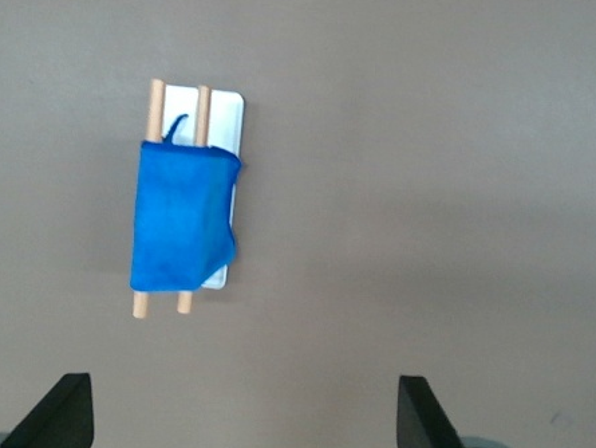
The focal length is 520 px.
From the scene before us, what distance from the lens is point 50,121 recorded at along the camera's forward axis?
24.58 inches

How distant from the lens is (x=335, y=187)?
64.3cm

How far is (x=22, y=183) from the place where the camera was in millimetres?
635

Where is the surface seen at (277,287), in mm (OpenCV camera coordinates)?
(-26, 81, 661)

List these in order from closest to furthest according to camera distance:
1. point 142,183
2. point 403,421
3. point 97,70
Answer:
point 403,421 → point 142,183 → point 97,70

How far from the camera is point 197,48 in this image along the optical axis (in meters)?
0.61

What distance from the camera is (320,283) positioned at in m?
0.66

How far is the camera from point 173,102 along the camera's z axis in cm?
61.8

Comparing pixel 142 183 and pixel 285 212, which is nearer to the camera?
pixel 142 183

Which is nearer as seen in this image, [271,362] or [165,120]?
[165,120]

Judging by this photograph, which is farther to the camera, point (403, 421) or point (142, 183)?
point (142, 183)

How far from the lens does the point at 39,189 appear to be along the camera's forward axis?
0.64 meters

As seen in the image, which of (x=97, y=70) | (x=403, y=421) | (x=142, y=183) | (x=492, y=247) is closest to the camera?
(x=403, y=421)

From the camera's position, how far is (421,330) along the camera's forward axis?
2.206 ft

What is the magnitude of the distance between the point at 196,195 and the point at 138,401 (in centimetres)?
32.1

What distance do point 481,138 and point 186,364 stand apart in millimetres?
467

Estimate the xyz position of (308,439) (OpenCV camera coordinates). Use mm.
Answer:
(14, 284, 692)

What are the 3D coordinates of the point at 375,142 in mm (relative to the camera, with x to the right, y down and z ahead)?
(94, -99, 636)

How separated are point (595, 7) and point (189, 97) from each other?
0.49m

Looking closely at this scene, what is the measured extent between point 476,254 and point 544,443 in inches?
10.76

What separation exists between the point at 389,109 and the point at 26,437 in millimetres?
573

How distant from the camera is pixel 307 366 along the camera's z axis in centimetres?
67.7

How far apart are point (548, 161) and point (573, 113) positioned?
64mm
